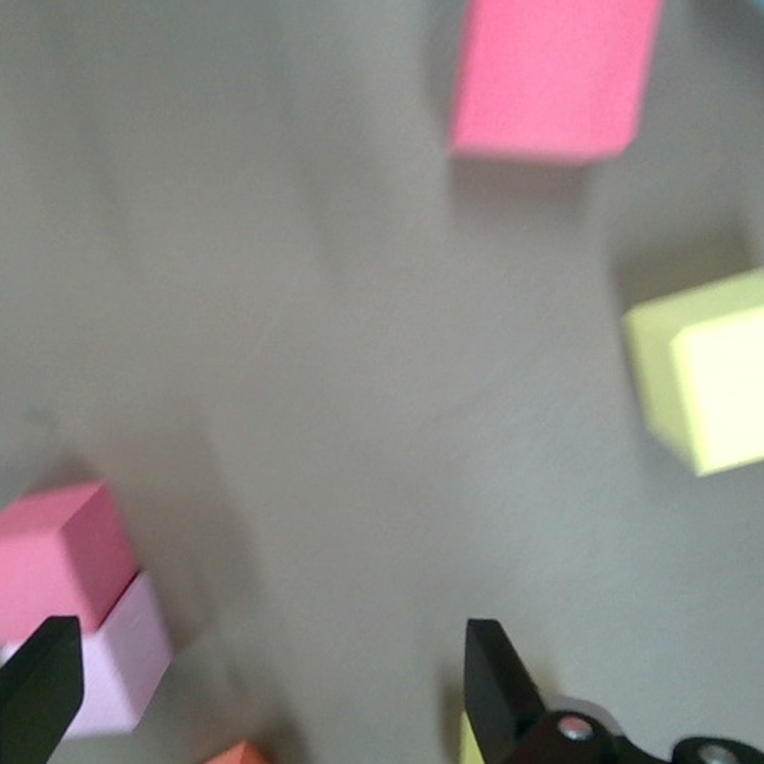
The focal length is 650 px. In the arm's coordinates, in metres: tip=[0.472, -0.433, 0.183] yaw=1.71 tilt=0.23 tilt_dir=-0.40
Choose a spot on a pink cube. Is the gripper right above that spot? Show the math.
Pink cube: pixel (52, 554)
Going straight down, the gripper lands at: (337, 425)
Offset right in the picture: about -0.140 m
Offset up in the picture: about -0.053 m
Picture right, in the arm's axes = (cos(yaw), sin(yaw)) = (cos(1.71), sin(1.71)) = (-0.139, 0.990)
Picture up, in the arm's axes = (-sin(yaw), cos(yaw)) = (-0.990, -0.139)
Move = offset right * picture right + offset up * picture up = -0.140 * (-0.139, 0.990) + (-0.053) * (-0.990, -0.139) = (0.072, -0.131) m
Target = tip + move = (0.472, -0.433) + (0.072, -0.131) = (0.544, -0.564) m
Distance to move = sqrt(0.072^2 + (-0.131)^2) = 0.149 m
Lined up (within 0.02 m)? 0.149 >= 0.02, so no
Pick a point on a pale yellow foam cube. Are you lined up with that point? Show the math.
Pale yellow foam cube: pixel (739, 356)
Going straight down, the gripper lands at: (337, 425)
Offset right in the picture: about 0.162 m
Offset up in the picture: about 0.052 m
Picture right, in the arm's axes = (cos(yaw), sin(yaw)) = (cos(1.71), sin(1.71)) = (-0.139, 0.990)
Picture up, in the arm's axes = (-sin(yaw), cos(yaw)) = (-0.990, -0.139)
Move = offset right * picture right + offset up * picture up = 0.162 * (-0.139, 0.990) + 0.052 * (-0.990, -0.139) = (-0.074, 0.153) m
Target = tip + move = (0.472, -0.433) + (-0.074, 0.153) = (0.398, -0.280) m
Distance to move = sqrt((-0.074)^2 + 0.153^2) = 0.170 m
Lined up (within 0.02 m)? 0.170 >= 0.02, so no
